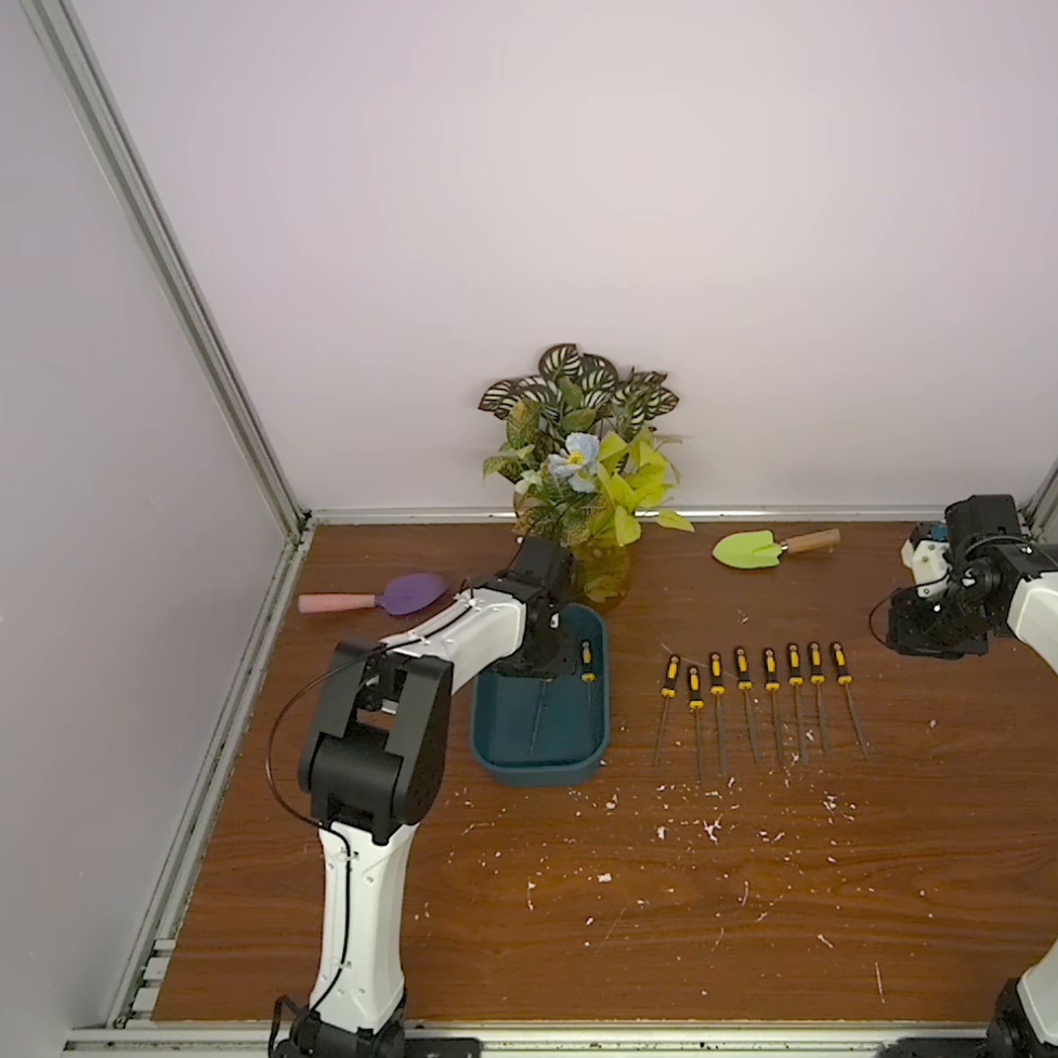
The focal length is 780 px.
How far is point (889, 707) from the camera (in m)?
1.02
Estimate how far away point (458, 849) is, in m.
0.90
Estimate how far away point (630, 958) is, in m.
0.83
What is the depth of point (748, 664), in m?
1.05
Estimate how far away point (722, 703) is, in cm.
102.0
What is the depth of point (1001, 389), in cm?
109.7
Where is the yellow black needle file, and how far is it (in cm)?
(675, 662), 105.1 cm
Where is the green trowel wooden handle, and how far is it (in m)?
(757, 548), 1.190 m
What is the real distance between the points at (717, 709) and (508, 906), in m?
0.35
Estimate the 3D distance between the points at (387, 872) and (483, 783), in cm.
33.8
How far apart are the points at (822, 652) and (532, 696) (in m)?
0.40
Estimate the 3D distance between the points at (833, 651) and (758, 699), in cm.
12.8
